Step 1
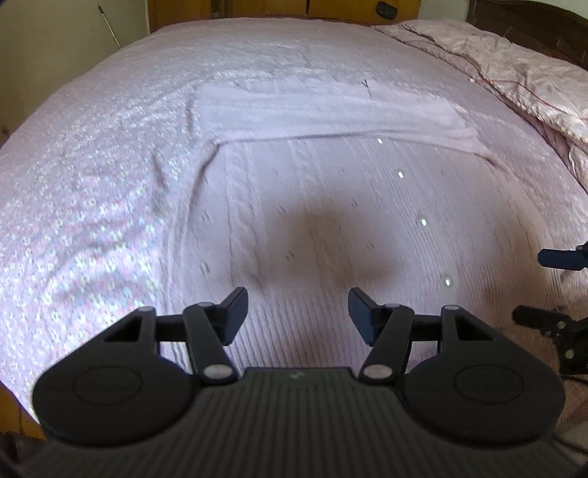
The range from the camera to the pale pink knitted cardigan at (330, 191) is 0.272 meters.
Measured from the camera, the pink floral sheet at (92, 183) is 0.256 meters away.
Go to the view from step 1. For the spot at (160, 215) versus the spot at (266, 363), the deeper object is the spot at (160, 215).
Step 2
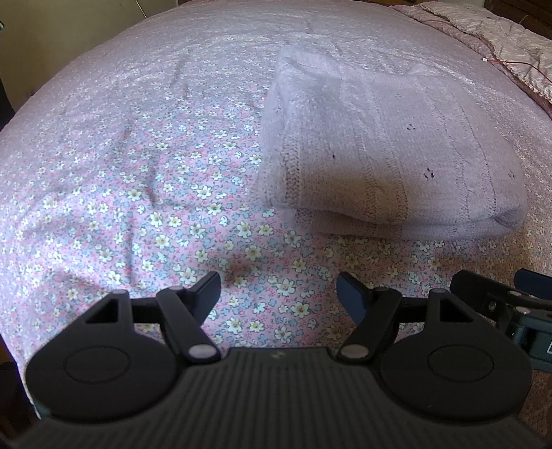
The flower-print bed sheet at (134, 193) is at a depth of 0.191 meters.
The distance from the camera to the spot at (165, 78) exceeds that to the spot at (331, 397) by 0.276 meters.
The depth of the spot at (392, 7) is 1.071 meters.
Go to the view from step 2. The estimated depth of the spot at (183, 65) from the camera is 0.342 meters.
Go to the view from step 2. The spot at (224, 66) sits 0.328 meters from the camera.
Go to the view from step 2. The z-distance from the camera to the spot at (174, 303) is 0.085 meters.
